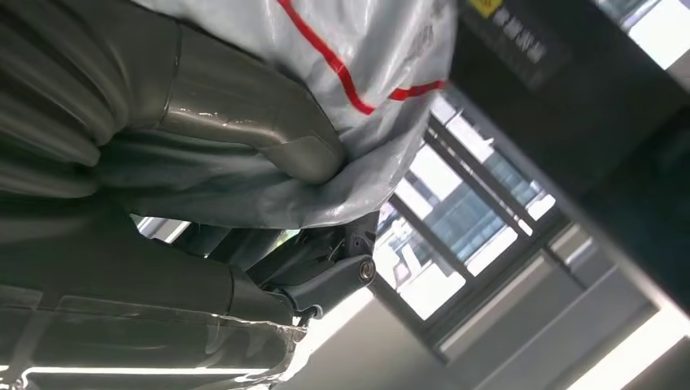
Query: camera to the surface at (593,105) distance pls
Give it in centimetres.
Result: 32.4
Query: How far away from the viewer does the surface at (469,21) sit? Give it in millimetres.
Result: 332
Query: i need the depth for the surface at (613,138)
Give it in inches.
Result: 12.8
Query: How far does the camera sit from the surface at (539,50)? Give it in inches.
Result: 12.9
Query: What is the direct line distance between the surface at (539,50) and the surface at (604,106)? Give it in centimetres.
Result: 7.9
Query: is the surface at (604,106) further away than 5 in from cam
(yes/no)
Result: yes
